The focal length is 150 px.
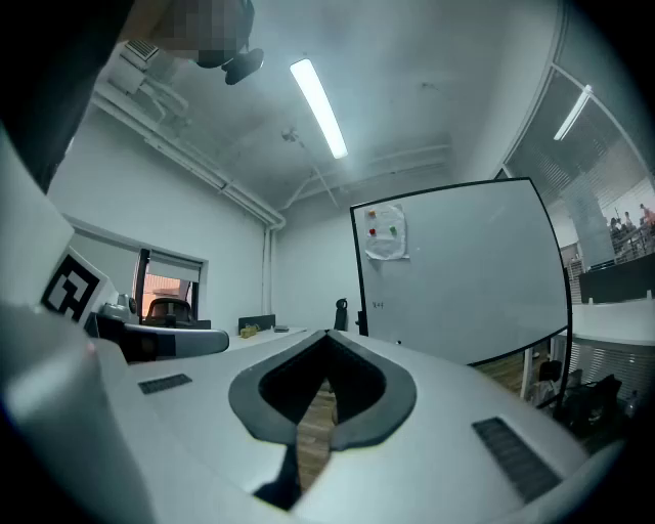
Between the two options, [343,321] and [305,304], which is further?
[305,304]

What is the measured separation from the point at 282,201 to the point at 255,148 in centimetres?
117.9

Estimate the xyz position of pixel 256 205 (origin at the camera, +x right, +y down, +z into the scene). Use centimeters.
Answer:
(-125.8, -97.1, 254.4)

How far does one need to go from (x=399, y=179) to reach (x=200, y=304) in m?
3.92

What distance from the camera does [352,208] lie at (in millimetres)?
830

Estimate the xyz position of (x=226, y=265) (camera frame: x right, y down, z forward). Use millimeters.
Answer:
(-1534, 98, 2128)

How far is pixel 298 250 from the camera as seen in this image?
3019 millimetres

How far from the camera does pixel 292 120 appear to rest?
1705mm

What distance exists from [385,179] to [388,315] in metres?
2.83

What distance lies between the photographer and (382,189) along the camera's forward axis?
8.804ft

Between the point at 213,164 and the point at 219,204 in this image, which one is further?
the point at 219,204

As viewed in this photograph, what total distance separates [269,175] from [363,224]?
270.3cm

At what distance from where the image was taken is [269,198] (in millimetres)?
3173

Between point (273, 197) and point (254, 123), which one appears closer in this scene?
point (254, 123)

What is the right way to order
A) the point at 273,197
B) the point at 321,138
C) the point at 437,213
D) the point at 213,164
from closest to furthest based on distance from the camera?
1. the point at 437,213
2. the point at 213,164
3. the point at 321,138
4. the point at 273,197

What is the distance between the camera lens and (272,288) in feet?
9.70

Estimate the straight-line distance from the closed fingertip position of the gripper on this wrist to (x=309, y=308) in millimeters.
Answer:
2746

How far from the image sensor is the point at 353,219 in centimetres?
81.6

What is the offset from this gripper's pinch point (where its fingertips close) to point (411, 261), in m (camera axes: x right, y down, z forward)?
(0.401, -0.043, 0.552)

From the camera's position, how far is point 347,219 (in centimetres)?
280.0

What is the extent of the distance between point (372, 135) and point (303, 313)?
325.9 centimetres

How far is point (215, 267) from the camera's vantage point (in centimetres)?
194.1

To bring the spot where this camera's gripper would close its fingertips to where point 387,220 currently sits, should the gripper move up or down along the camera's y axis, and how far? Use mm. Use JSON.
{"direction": "up", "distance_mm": 250}

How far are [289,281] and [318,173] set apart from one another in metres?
2.02

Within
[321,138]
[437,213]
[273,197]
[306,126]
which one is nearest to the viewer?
[437,213]

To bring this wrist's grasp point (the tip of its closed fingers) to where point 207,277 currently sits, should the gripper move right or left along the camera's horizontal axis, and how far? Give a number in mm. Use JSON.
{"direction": "left", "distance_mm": 1619}

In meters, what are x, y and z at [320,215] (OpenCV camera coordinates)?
(-0.114, -0.880, 3.020)
